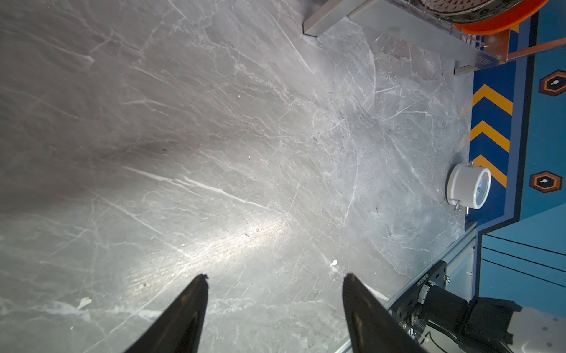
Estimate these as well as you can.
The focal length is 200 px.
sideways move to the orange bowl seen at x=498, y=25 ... right by 12.0 inches
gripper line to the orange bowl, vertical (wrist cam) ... up by 5.3 inches
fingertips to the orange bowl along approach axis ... 10.5 inches
